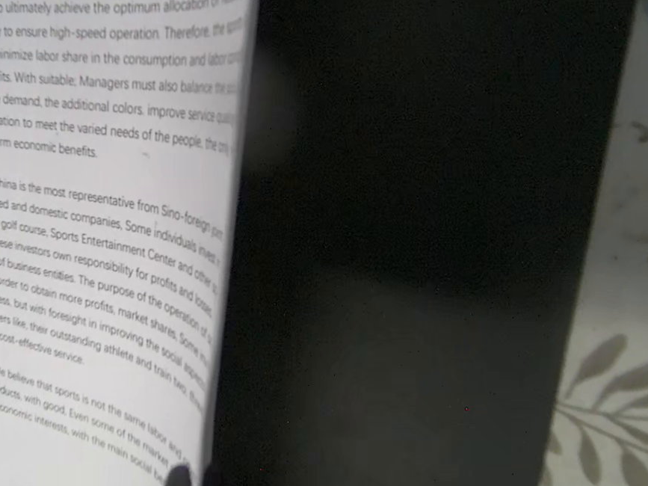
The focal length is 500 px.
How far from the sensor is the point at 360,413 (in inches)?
5.80

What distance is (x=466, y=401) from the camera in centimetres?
14.3

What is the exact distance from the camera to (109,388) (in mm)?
153

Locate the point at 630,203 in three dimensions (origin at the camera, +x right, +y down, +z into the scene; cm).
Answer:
(6.4, -0.9, 13.0)

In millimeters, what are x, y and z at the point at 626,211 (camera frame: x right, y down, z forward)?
(63, -7, 130)

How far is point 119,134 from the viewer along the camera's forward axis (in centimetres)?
13.5

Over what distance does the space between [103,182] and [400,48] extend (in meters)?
0.09

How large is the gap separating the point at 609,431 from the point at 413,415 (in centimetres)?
4.2

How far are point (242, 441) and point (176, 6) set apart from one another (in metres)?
0.12

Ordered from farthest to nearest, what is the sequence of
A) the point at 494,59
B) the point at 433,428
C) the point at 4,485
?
1. the point at 4,485
2. the point at 433,428
3. the point at 494,59

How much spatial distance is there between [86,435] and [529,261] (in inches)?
5.48

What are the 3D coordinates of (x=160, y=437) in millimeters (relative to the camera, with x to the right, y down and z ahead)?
(-52, 57, 154)

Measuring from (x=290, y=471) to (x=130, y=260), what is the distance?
0.244ft

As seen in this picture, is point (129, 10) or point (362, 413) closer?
point (129, 10)

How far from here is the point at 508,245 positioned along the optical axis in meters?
0.13

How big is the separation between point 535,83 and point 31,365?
0.540ft

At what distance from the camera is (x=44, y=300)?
149mm

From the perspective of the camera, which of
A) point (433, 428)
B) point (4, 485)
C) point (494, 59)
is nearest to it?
point (494, 59)

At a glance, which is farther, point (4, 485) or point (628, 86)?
point (4, 485)

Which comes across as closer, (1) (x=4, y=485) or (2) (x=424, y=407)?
(2) (x=424, y=407)

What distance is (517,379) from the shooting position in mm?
140

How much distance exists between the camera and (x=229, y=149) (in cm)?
13.3

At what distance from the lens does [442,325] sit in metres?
0.14
